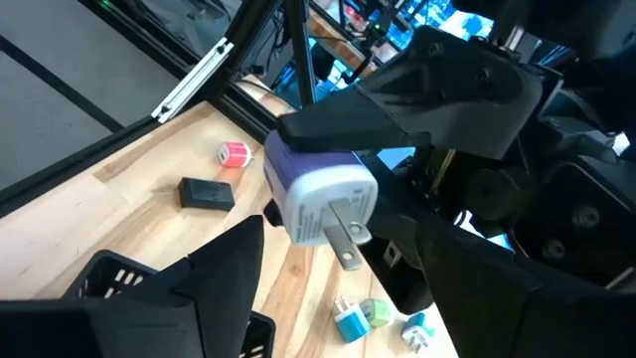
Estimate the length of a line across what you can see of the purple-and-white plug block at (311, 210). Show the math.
Actual span ≈ 3.0 cm
Edges: (302, 245), (328, 154)
Apparent span = √((328 - 302)² + (245 - 154)²) = 95 px
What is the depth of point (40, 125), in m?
1.213
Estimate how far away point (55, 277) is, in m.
0.252
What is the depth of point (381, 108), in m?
0.109
